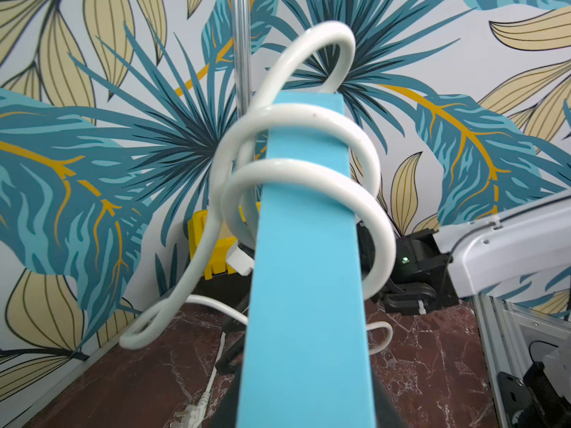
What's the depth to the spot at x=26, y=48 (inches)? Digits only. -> 13.6
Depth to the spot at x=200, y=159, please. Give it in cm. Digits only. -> 64.9
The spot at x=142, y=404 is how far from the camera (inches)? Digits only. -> 16.7
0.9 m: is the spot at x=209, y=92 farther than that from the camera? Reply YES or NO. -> NO
